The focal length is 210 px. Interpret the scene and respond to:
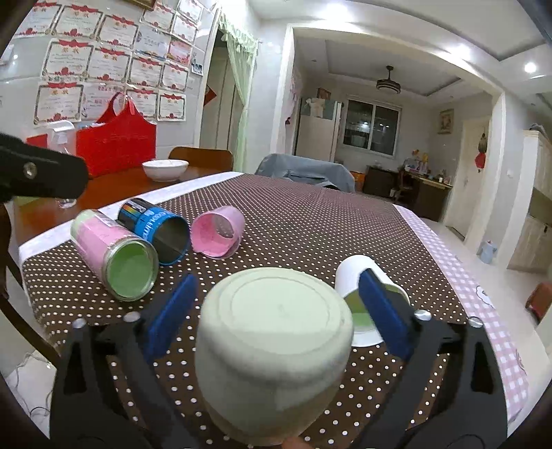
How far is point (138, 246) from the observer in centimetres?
17.6

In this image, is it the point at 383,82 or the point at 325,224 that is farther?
the point at 383,82

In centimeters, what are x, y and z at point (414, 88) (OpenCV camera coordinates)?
(296.4, -267.9, 327.6)

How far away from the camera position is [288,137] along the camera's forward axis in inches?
124.61

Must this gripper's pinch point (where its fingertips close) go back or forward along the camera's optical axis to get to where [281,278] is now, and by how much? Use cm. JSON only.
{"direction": "back", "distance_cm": 3.8}

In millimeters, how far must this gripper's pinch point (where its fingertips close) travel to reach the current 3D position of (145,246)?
145

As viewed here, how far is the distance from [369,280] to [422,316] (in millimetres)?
37

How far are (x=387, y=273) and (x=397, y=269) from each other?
0.097ft

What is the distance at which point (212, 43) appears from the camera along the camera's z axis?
4.289ft

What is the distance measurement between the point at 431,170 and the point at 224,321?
517.3 cm

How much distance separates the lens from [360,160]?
184.95 inches

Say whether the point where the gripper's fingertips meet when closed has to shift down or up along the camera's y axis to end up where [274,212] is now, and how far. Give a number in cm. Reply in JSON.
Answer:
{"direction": "up", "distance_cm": 3.8}

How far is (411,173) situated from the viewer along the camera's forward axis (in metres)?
3.60

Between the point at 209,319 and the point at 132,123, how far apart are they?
3.319 feet

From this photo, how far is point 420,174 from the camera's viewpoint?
3.79 metres

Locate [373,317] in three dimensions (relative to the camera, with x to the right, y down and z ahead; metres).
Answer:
(0.048, 0.051, 0.088)

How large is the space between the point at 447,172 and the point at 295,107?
3.14 m

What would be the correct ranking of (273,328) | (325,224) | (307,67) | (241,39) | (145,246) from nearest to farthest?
(273,328) → (145,246) → (325,224) → (241,39) → (307,67)

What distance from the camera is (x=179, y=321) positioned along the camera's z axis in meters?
0.09

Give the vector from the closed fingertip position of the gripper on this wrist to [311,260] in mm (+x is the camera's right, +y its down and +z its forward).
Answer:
(50, 31, 174)

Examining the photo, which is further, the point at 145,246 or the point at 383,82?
the point at 383,82

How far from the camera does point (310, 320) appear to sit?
0.07 meters

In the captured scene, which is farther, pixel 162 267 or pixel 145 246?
pixel 162 267

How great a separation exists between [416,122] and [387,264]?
5.26 m

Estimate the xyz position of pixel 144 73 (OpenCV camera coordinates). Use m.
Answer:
(-0.767, -0.809, 0.853)

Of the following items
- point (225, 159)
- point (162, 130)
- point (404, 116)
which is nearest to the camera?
point (225, 159)

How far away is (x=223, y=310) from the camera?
0.07 metres
